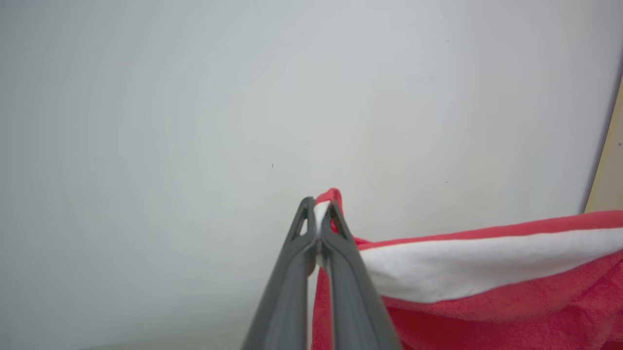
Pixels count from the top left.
Seen from the camera, which is farther off, the spot at (196, 271) or the spot at (56, 170)?

the spot at (196, 271)

Estimate the camera's range to the spot at (251, 63). Report lengths in meters.

roughly 0.526 m

Report the point-to-point distance between the spot at (251, 63) and the spot at (56, 170). Report lengths in meters.

roughly 0.445 m

The spot at (266, 226) and the spot at (118, 122): which of them is farther from the lens?

the spot at (266, 226)

Is the spot at (237, 204) nearer than 0.4 m to the camera or not?

no

What is the distance between the camera and the spot at (92, 299) in meters?

roughly 0.514 m

